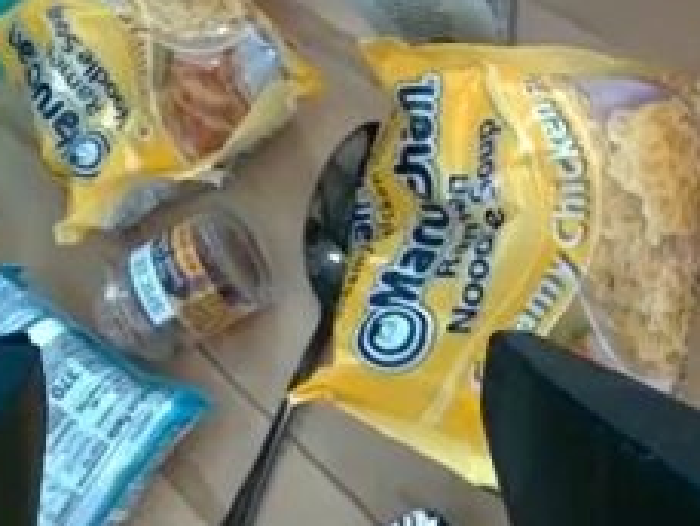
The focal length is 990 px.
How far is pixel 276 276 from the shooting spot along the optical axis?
0.376m

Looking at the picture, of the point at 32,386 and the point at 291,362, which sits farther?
the point at 291,362

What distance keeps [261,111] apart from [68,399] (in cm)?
12.4

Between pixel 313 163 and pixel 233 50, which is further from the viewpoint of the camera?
pixel 313 163

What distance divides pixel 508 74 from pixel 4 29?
226 mm

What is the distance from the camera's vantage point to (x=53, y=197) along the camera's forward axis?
42.8 centimetres

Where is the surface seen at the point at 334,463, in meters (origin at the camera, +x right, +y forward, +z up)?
(-0.006, 0.349, -0.069)

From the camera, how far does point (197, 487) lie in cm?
36.6

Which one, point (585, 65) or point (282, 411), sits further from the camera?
point (282, 411)

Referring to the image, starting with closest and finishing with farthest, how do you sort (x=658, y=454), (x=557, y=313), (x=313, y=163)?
(x=658, y=454) → (x=557, y=313) → (x=313, y=163)

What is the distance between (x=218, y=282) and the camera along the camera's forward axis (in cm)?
33.1

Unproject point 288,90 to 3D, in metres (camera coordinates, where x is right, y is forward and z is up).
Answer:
(-0.022, 0.354, 0.061)

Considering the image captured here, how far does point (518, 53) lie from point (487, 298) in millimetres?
81

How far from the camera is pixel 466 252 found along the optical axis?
0.287 m

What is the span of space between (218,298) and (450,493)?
0.098m

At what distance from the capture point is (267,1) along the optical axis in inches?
16.15

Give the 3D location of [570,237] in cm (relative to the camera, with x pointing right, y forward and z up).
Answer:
(5.9, 28.5, 0.7)

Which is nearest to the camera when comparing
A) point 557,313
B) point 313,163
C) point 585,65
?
point 557,313

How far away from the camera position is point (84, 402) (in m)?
0.348

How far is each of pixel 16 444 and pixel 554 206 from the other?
0.217 m

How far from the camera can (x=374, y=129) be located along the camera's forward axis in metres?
0.333

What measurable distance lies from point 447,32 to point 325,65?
6.8 centimetres

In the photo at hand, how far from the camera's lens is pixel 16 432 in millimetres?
88
